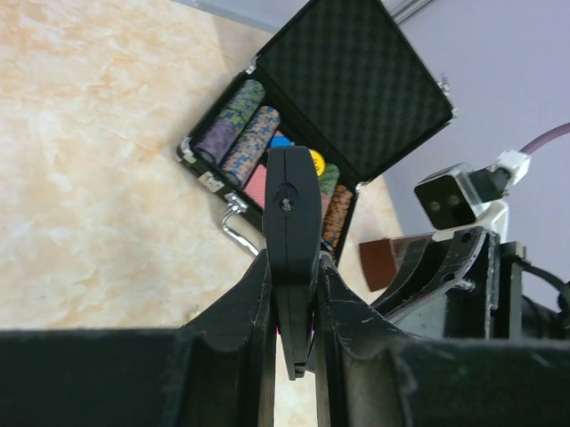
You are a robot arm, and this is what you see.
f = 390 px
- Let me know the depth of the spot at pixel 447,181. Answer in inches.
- 10.6 inches
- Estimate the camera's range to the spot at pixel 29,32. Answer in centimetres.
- 43.3 centimetres
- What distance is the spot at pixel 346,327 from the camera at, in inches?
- 3.2 inches
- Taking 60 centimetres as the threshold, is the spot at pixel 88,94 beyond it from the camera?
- no
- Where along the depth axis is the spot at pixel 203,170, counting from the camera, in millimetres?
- 496 millimetres
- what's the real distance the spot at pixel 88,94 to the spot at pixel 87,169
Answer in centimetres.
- 9.6 centimetres
